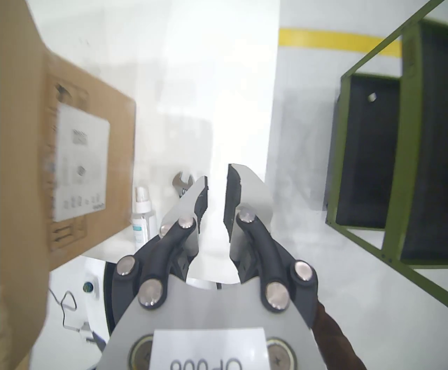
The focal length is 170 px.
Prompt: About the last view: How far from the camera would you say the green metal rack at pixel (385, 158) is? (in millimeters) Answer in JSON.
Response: {"estimate_mm": 672}

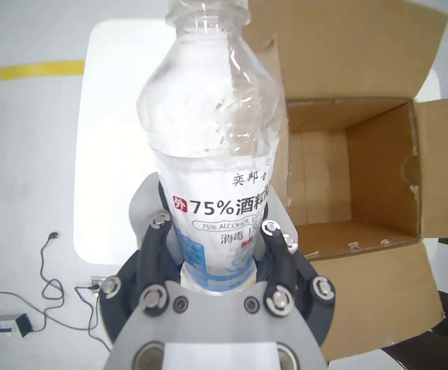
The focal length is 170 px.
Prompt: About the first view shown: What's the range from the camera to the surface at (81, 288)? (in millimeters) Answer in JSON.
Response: {"estimate_mm": 1084}

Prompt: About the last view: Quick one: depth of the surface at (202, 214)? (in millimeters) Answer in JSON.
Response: {"estimate_mm": 81}

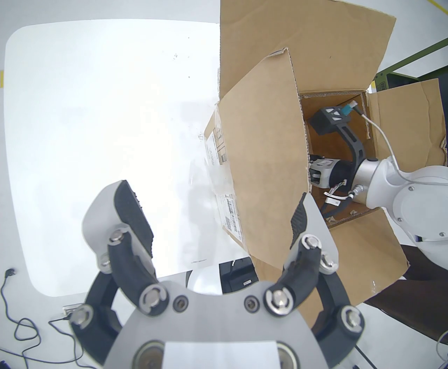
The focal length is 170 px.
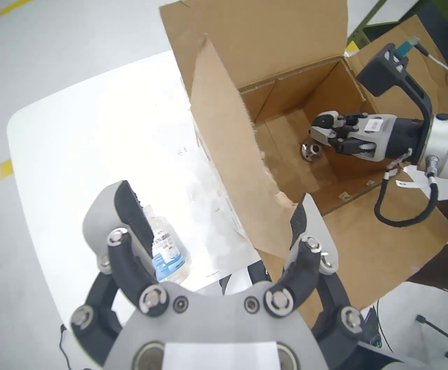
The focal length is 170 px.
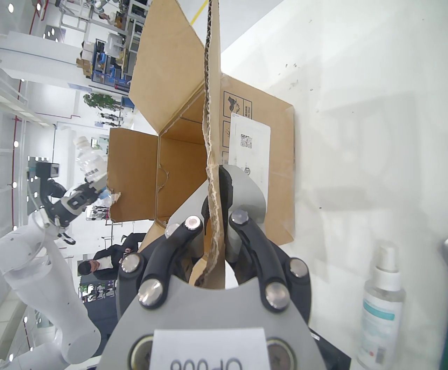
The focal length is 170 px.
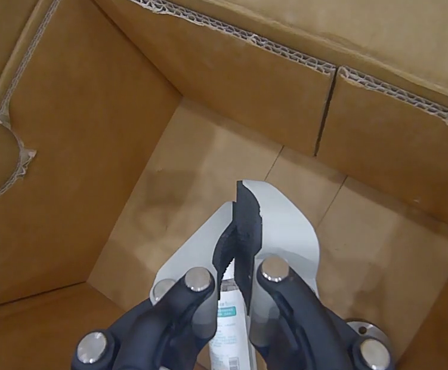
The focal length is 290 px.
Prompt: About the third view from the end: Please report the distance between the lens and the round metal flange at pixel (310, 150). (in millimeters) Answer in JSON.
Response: {"estimate_mm": 421}

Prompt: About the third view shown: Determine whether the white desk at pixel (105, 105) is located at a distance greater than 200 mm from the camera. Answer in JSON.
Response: {"estimate": true}

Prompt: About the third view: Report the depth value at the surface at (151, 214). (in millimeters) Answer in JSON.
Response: {"estimate_mm": 376}

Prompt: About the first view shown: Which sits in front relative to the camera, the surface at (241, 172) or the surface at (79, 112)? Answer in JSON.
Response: {"estimate": "surface at (241, 172)"}

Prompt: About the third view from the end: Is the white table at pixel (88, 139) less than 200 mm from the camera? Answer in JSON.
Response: {"estimate": false}

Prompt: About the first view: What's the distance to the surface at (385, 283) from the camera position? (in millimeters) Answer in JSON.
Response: {"estimate_mm": 839}

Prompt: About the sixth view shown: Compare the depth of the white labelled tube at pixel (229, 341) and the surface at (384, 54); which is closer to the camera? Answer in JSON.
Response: {"estimate": "surface at (384, 54)"}

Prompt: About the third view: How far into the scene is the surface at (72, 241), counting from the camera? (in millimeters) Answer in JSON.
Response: {"estimate_mm": 338}

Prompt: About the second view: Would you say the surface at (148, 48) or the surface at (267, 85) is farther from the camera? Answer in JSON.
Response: {"estimate": "surface at (148, 48)"}

